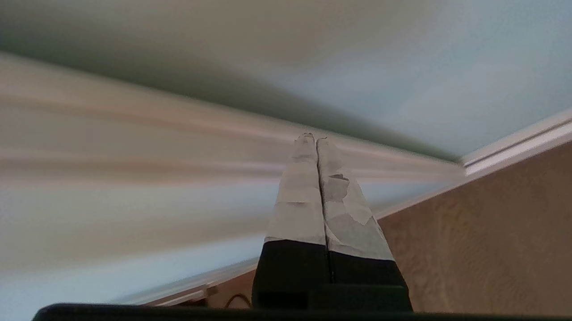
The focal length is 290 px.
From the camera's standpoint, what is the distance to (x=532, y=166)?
2.194ft

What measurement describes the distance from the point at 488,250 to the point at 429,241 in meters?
0.134

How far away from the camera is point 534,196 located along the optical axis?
0.664 m

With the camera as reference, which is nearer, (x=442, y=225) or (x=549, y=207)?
(x=549, y=207)

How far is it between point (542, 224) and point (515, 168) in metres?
0.137

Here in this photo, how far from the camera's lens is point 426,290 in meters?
0.780

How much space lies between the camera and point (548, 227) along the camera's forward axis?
0.648 m

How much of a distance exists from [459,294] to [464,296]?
1.2cm

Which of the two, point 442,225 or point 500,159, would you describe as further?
point 442,225

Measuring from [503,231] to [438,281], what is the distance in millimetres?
209

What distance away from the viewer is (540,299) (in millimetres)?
648

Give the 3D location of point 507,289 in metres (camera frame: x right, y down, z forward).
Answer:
(0.523, 0.309, 0.681)

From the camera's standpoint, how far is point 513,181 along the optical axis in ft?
2.255

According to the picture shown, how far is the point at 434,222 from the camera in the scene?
779 millimetres

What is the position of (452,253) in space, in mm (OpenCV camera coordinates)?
(429, 246, 751)

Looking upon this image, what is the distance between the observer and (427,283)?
780 mm

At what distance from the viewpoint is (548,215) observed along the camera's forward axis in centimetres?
65.0

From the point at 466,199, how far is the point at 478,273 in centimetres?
18.6

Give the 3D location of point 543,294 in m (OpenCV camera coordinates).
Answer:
(0.576, 0.303, 0.646)

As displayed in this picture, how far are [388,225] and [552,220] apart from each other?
0.368m

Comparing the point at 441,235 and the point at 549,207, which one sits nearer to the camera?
the point at 549,207
